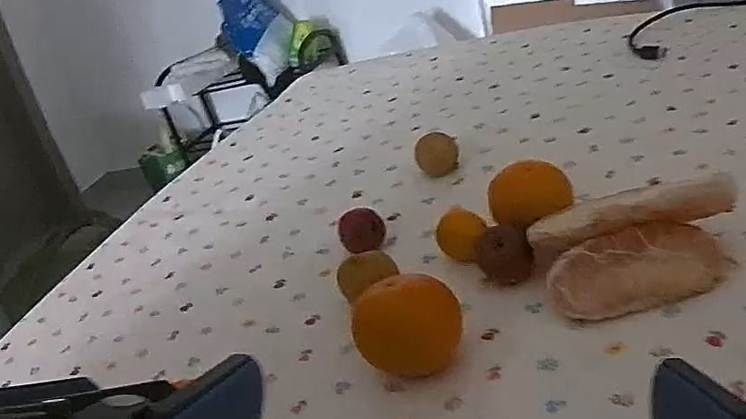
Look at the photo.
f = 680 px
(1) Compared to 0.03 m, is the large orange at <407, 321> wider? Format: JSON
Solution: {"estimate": true}
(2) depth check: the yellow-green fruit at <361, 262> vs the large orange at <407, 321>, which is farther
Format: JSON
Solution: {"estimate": "yellow-green fruit"}
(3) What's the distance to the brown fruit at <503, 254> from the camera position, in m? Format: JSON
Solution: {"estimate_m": 0.281}
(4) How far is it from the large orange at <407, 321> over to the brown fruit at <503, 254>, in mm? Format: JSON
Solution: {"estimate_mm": 60}
